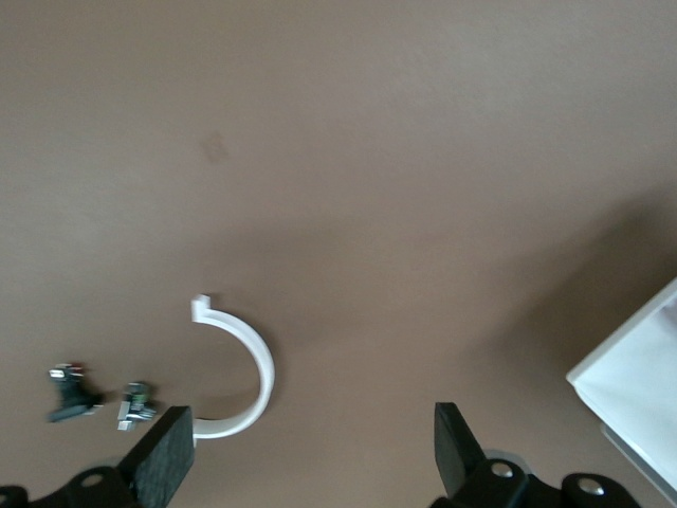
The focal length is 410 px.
<question>Let me know the depth of the white curved clip at column 267, row 370. Give it in cm. A rough figure will do. Format: JSON</question>
<answer>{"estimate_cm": 48}</answer>
<question>How far back from the lens is the drawer at column 635, row 386 (cm)? A rough figure will do. Format: JSON</question>
<answer>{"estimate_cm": 48}</answer>
<question>Pixel column 55, row 362 — depth (cm)? A rough figure will do. Format: JSON</question>
<answer>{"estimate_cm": 50}</answer>
